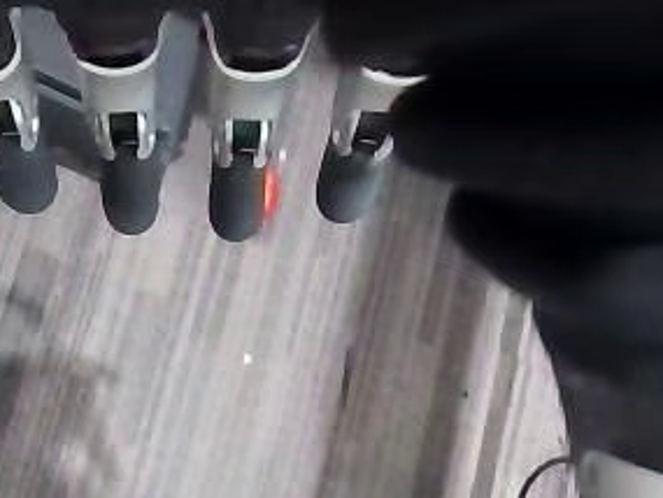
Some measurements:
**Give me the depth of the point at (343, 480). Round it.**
Maybe 70 cm.

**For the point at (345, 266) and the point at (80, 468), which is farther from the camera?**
I think the point at (345, 266).

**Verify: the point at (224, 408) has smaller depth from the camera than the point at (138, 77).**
no

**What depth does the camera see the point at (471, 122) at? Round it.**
About 7 cm.

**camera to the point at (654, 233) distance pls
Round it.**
About 7 cm.

